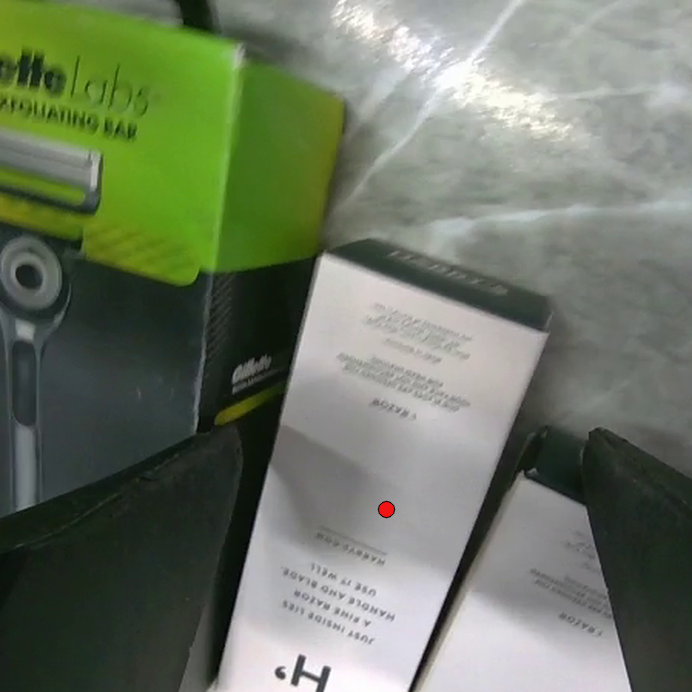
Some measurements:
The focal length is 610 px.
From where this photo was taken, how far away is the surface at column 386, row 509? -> Estimated at 15.6 cm.
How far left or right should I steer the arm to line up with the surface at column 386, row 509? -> About 0.5 cm left.
